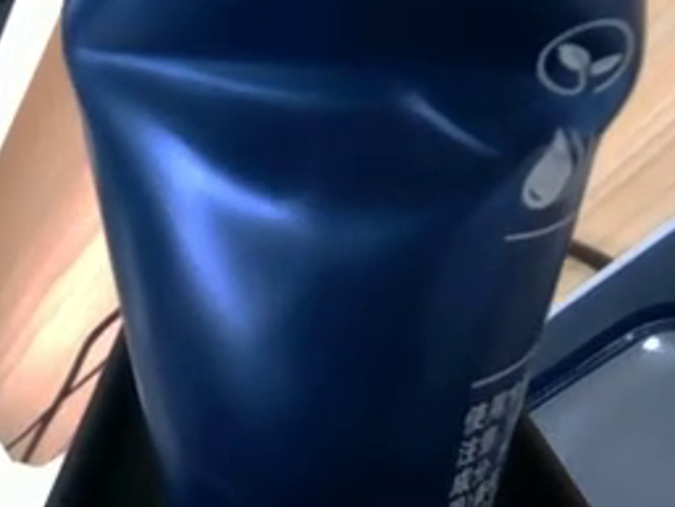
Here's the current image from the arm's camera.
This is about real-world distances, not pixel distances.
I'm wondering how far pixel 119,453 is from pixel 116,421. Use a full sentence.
The vector from pixel 116,421 to pixel 119,453 has a length of 0.4 centimetres.

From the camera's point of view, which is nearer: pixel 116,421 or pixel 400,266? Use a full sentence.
For pixel 116,421 versus pixel 400,266, closer to the camera is pixel 400,266.

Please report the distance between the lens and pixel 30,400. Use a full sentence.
The distance from the camera to pixel 30,400 comes out to 68.3 centimetres.

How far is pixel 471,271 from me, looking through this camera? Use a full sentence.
As far as I can tell, pixel 471,271 is 5.6 centimetres from the camera.

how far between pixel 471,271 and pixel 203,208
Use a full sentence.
The direct distance between pixel 471,271 and pixel 203,208 works out to 1.7 centimetres.

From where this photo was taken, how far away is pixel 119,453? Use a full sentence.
The distance from the camera to pixel 119,453 comes out to 8.7 centimetres.

